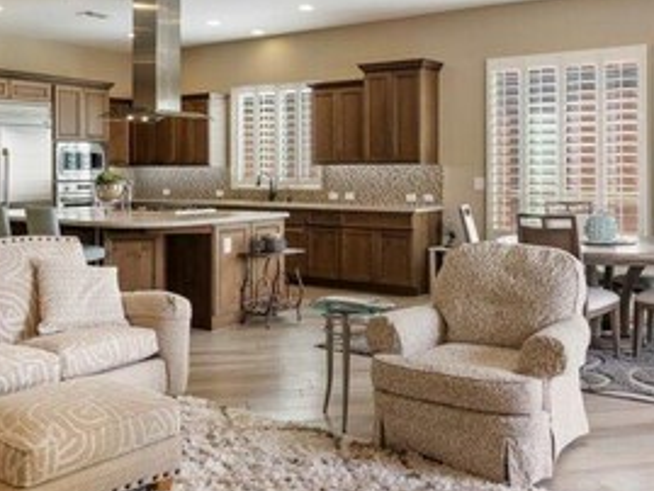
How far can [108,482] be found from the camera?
290 cm

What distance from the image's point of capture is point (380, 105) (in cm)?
810

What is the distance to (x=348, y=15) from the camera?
8085mm

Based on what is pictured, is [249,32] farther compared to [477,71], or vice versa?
[249,32]

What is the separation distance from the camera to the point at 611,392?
4.37 metres

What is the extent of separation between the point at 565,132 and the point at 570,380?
4169mm

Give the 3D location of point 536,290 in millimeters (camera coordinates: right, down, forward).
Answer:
(989, 202, 3562)

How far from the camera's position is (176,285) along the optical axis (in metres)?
6.55

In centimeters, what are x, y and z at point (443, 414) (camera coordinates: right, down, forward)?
(50, 71, 331)

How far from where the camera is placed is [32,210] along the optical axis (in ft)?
20.9

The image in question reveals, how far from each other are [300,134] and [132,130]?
270cm

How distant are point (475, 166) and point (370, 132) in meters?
1.23

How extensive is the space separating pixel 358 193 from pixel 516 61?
2.46 metres

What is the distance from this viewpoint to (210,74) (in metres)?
10.1

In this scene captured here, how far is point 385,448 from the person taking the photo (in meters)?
3.54

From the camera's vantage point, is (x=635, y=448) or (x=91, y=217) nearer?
(x=635, y=448)

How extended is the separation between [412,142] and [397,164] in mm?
411

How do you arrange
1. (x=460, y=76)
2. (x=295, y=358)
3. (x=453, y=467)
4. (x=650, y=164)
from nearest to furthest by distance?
(x=453, y=467) → (x=295, y=358) → (x=650, y=164) → (x=460, y=76)

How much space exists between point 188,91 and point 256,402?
22.4 ft

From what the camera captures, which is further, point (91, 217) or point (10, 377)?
point (91, 217)

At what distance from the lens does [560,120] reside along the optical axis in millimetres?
7108

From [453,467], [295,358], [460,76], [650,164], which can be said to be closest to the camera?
[453,467]

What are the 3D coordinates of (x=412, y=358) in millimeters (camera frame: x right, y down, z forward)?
(393, 499, 3503)
